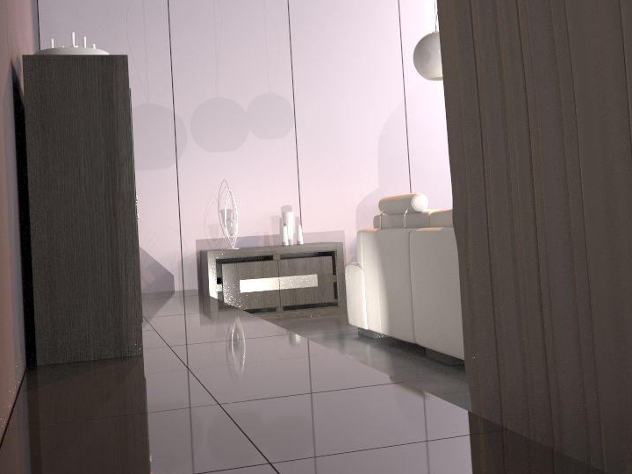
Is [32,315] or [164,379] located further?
[32,315]

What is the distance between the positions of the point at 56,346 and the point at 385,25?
4792mm

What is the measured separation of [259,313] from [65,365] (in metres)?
3.32

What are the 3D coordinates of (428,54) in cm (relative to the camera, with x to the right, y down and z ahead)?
(67, -109, 463)

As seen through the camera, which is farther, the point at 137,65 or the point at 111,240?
the point at 137,65

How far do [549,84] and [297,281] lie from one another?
4.43m

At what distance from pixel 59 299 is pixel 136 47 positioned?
149 inches

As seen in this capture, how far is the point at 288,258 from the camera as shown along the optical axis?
6.08 m

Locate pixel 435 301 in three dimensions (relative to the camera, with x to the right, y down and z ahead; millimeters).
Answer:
(579, 311, 3821)

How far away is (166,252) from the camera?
6.09 meters

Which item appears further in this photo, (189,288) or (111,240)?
(189,288)

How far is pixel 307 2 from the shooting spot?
644 centimetres

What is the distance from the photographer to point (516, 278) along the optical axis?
6.08 ft

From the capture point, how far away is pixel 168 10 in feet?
20.0

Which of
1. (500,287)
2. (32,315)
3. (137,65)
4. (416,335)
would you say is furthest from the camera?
(137,65)

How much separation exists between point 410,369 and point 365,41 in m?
3.62

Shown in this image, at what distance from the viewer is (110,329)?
2.72m

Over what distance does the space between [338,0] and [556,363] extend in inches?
211

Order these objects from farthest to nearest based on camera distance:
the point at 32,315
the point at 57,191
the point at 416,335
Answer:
the point at 416,335 → the point at 32,315 → the point at 57,191

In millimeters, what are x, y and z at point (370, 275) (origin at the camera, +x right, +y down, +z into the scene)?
(321, 223, 4616)

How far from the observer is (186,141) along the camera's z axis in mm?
6137

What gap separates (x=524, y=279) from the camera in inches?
69.8

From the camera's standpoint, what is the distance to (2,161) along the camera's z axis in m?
2.08
